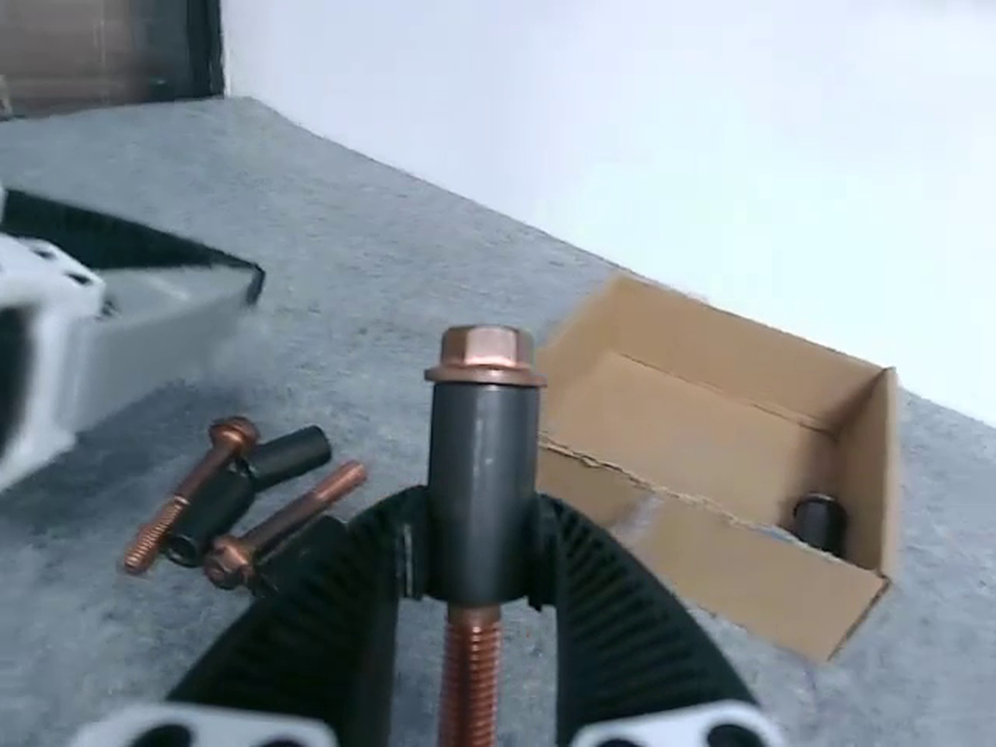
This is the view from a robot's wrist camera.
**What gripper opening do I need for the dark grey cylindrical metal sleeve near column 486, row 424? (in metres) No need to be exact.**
0.02 metres

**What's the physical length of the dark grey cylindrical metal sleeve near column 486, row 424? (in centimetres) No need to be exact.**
4 centimetres

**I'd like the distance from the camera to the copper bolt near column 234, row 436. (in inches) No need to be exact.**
11 inches

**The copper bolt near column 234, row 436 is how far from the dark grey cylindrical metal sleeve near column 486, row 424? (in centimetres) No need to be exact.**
21 centimetres

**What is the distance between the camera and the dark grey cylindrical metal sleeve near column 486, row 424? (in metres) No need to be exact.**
0.11 metres

